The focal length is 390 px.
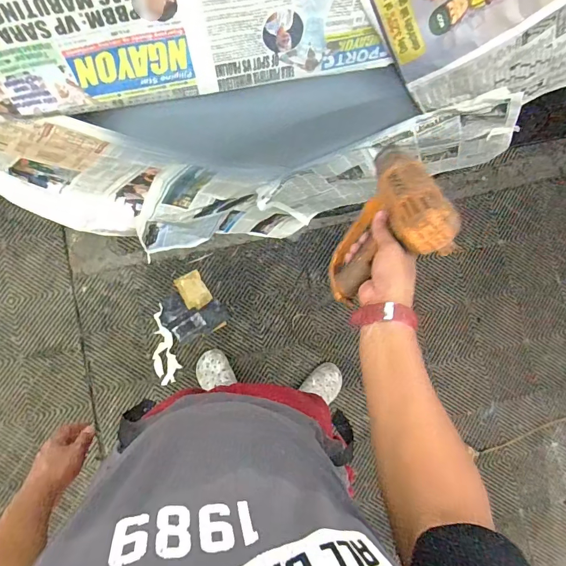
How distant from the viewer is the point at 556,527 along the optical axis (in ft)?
4.873

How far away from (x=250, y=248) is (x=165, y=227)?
0.593m

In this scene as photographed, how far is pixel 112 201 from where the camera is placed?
774mm

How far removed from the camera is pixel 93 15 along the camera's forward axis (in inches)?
16.05

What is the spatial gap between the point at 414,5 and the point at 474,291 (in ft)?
4.023

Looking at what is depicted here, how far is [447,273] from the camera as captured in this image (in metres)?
1.481

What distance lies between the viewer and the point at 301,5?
45.0 cm

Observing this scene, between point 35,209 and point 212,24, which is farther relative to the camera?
point 35,209

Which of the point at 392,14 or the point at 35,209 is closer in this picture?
the point at 392,14

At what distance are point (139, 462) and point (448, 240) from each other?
0.417m

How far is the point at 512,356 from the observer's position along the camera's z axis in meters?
1.508

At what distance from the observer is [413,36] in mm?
505

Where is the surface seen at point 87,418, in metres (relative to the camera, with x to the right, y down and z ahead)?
(-0.664, 0.461, 1.341)

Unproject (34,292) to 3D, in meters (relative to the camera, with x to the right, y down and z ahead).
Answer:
(-0.871, 0.035, 1.379)

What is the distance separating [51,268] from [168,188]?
88.9cm

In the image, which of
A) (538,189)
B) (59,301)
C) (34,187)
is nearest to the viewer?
(34,187)

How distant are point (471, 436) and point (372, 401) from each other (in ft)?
4.148

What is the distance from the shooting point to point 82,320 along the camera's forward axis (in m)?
1.388

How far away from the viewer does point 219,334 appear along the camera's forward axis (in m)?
1.426

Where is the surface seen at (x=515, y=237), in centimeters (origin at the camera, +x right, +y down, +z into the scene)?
(93.4, -18.4, 158.1)

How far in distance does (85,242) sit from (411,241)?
1.256 metres

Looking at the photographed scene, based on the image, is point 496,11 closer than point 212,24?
No

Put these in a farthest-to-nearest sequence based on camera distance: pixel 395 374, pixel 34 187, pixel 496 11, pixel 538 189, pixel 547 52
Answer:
pixel 538 189, pixel 34 187, pixel 547 52, pixel 496 11, pixel 395 374
